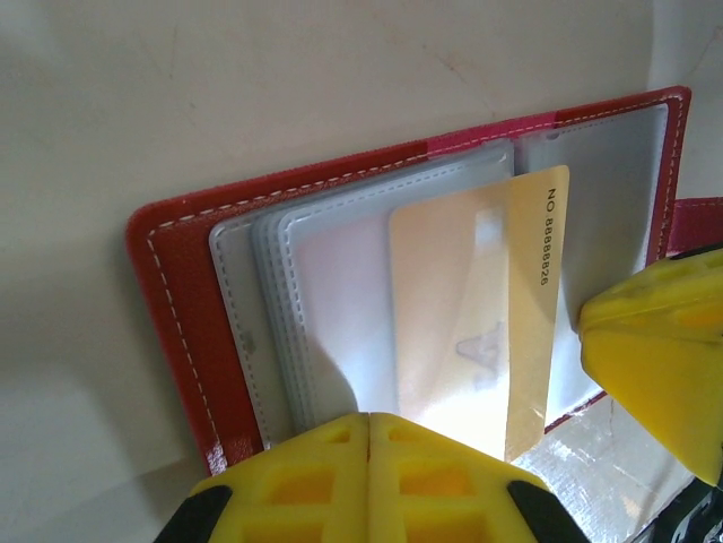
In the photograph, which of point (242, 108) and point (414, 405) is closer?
point (242, 108)

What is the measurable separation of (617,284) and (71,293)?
144 millimetres

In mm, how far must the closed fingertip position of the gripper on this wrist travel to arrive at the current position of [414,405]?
13

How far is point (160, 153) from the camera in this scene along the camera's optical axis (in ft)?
0.221

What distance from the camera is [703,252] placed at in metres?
0.133

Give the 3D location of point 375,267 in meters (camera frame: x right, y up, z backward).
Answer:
(0.003, 0.001, -0.084)

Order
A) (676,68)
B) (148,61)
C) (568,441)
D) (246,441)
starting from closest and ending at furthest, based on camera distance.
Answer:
(148,61) < (246,441) < (676,68) < (568,441)

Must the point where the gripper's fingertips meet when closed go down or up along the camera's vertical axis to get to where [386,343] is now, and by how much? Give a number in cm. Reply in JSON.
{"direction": "up", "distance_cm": 2.0}

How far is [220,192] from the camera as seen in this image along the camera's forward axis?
0.235 ft

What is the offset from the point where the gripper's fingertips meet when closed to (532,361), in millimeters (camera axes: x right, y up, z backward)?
(46, 10, -29)

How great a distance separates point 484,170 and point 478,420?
6.5 centimetres

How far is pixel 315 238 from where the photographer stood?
0.248 feet

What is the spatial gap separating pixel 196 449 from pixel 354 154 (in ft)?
0.212

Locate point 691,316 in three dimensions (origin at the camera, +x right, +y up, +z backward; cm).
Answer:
(8.1, -1.1, -10.8)

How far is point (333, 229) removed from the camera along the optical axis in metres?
0.077

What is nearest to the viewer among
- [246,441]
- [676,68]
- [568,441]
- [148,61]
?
[148,61]

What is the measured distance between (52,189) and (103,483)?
5.1 centimetres

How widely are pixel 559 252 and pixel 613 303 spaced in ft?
0.091

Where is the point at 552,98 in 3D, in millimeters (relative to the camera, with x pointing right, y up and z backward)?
(49, 44, -113)

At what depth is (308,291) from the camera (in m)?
0.078

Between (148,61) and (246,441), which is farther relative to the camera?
(246,441)

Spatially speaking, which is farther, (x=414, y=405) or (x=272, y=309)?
(x=414, y=405)

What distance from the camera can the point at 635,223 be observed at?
13.9cm

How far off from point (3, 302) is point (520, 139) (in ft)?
0.335

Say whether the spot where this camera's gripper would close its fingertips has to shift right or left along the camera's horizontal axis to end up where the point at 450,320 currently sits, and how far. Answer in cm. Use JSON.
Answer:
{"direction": "right", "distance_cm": 1.8}

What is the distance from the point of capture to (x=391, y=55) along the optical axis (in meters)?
0.084

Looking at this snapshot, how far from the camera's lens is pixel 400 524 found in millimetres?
56
